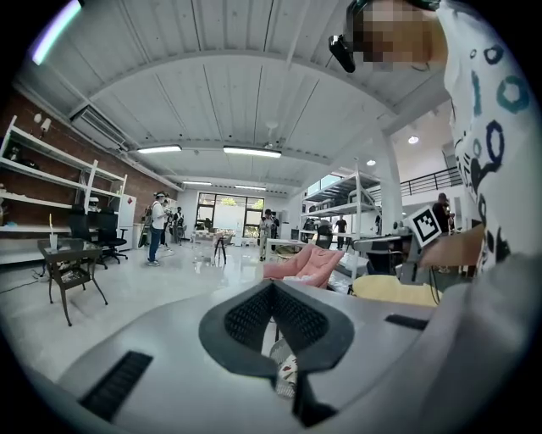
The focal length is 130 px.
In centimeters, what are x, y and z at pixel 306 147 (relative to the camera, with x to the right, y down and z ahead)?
(85.5, -161.3, 275.3)

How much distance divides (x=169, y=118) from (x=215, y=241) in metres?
2.858

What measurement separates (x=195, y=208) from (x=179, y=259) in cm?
265.4

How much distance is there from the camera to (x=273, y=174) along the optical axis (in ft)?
14.558

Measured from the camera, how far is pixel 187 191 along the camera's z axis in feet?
16.174

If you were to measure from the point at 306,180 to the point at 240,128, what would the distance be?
293.1 cm

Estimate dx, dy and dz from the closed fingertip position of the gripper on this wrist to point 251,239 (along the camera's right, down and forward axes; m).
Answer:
(-0.742, 0.902, 5.022)

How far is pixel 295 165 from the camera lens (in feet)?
12.075

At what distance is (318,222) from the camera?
9.162ft

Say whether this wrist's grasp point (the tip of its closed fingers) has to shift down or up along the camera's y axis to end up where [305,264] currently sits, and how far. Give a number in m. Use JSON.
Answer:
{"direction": "down", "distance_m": 0.550}

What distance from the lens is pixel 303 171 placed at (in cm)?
405.0

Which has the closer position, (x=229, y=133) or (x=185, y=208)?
(x=229, y=133)

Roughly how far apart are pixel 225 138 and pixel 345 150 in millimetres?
2677

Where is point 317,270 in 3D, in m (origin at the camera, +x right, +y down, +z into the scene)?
(0.527, 0.612, 1.315)

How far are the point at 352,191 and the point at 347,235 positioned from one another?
27.32 inches

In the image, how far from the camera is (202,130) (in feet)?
7.341

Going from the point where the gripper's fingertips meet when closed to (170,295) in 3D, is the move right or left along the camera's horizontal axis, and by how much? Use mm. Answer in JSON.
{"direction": "left", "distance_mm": 1436}

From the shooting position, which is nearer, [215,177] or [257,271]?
[257,271]

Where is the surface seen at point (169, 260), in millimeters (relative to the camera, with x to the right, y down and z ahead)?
(-2549, 1138, 2675)

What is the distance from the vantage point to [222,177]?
14.615 ft

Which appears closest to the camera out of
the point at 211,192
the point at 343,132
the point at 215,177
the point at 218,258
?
the point at 343,132

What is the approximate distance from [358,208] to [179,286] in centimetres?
292.9

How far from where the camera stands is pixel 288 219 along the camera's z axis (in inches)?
201.09

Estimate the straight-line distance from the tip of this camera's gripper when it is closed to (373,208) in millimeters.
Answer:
2153

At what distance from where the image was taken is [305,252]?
1.601 m

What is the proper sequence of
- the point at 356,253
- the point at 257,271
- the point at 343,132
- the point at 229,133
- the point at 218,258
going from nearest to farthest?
the point at 356,253
the point at 343,132
the point at 229,133
the point at 257,271
the point at 218,258

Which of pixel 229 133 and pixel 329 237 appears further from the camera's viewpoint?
pixel 229 133
